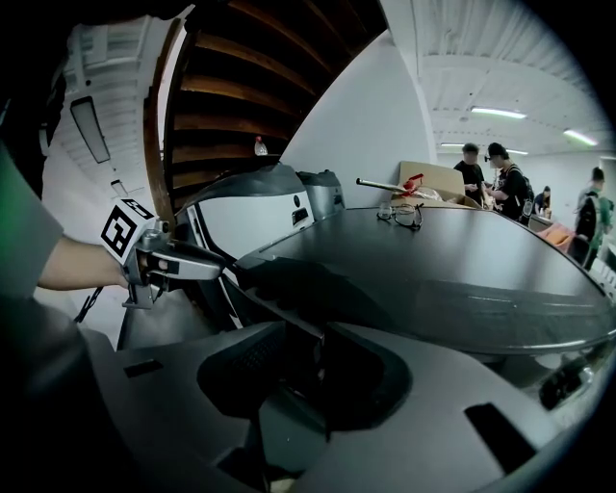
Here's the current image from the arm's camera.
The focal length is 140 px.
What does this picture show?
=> A fisheye view of a room with a dark table, a wooden staircase, a hand-held gripper with a black-and-white marker, and several people in the background.
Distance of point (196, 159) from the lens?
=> Roughly 921mm from the viewpoint.
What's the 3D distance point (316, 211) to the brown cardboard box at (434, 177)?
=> roughly 1038mm
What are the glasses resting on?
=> The dark tabletop
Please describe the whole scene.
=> A dark-topped table with a few items on it stands in a white-walled room, with the underside of a wooden staircase above and behind it. On the left, an arm reaches out beside a device carrying a black-and-white square marker, and grey gripper parts fill the bottom of the view. Several people stand on the right under bright ceiling lights.
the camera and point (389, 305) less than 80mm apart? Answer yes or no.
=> no
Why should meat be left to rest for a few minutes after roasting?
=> Resting helps the meat hold on to its juices when it is cut.
